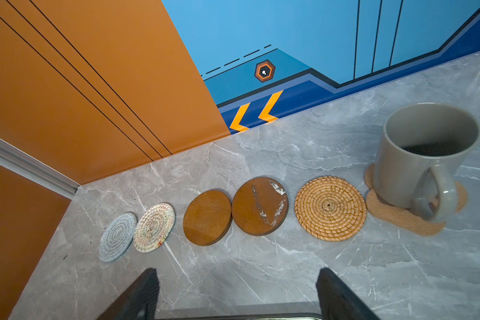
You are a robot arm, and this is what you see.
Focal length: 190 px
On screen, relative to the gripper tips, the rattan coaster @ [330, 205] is higher.
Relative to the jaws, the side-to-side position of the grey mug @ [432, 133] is 25 cm to the right.
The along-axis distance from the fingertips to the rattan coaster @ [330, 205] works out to 20 cm.
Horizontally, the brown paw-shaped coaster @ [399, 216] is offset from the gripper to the right.
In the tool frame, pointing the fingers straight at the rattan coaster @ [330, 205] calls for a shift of 15 cm to the right and 11 cm down.
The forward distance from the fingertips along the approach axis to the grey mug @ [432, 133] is 17 cm.
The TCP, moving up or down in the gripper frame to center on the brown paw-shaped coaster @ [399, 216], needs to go 9 cm down.
